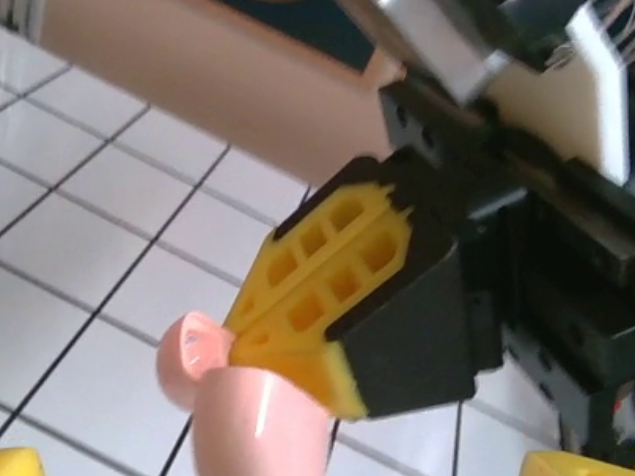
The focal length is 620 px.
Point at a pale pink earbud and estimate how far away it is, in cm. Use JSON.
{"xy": [261, 431], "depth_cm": 13.0}
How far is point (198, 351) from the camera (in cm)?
15.3
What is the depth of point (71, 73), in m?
0.685
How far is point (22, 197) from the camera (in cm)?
52.4
